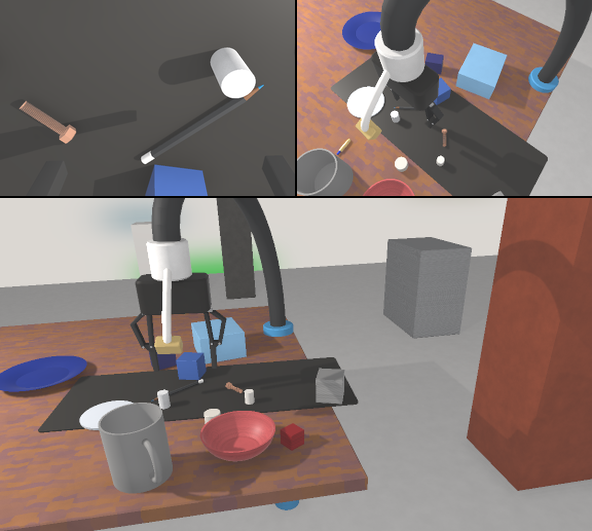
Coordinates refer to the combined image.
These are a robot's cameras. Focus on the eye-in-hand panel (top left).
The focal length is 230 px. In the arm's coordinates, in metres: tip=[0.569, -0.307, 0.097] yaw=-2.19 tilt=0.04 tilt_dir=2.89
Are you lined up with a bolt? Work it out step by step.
Bolt: pixel (50, 122)
Going straight down, the gripper lands at: (161, 92)
Gap right in the picture ≈ -0.088 m
Gap up in the picture ≈ -0.019 m
Picture right, in the arm's axes = (cos(yaw), sin(yaw)) = (cos(-2.19), sin(-2.19)) = (-0.580, -0.814)
Picture up, in the arm's axes = (-sin(yaw), cos(yaw)) = (0.814, -0.580)
Move = gap right × picture right + gap up × picture up = -0.088 × (-0.580, -0.814) + (-0.019) × (0.814, -0.580) = (0.036, 0.083) m
Target = tip + move = (0.569, -0.307) + (0.036, 0.083) = (0.605, -0.224) m
Length of the move = √(0.036² + 0.083²) = 0.090 m
Lined up (within 0.02 m)? 0.090 ≥ 0.02, so no
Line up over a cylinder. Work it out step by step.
Cylinder: pixel (232, 73)
Going straight down, the gripper lands at: (161, 92)
Gap right in the picture ≈ 0.043 m
Gap up in the picture ≈ 0.034 m
Picture right, in the arm's axes = (cos(yaw), sin(yaw)) = (cos(-2.19), sin(-2.19)) = (-0.580, -0.814)
Picture up, in the arm's axes = (-sin(yaw), cos(yaw)) = (0.814, -0.580)
Move = gap right × picture right + gap up × picture up = 0.043 × (-0.580, -0.814) + 0.034 × (0.814, -0.580) = (0.003, -0.055) m
Target = tip + move = (0.569, -0.307) + (0.003, -0.055) = (0.572, -0.362) m
Length of the move = √(0.003² + (-0.055)²) = 0.055 m
Lined up already (within 0.02 m)? 0.055 ≥ 0.02, so no
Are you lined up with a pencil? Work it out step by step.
Pencil: pixel (197, 126)
Going straight down, the gripper lands at: (161, 92)
Gap right in the picture ≈ 0.030 m
Gap up in the picture ≈ -0.030 m
Picture right, in the arm's axes = (cos(yaw), sin(yaw)) = (cos(-2.19), sin(-2.19)) = (-0.580, -0.814)
Picture up, in the arm's axes = (-sin(yaw), cos(yaw)) = (0.814, -0.580)
Move = gap right × picture right + gap up × picture up = 0.030 × (-0.580, -0.814) + (-0.030) × (0.814, -0.580) = (-0.042, -0.007) m
Target = tip + move = (0.569, -0.307) + (-0.042, -0.007) = (0.527, -0.314) m
Length of the move = √((-0.042)² + (-0.007)²) = 0.043 m
Lined up (within 0.02 m)? 0.043 ≥ 0.02, so no
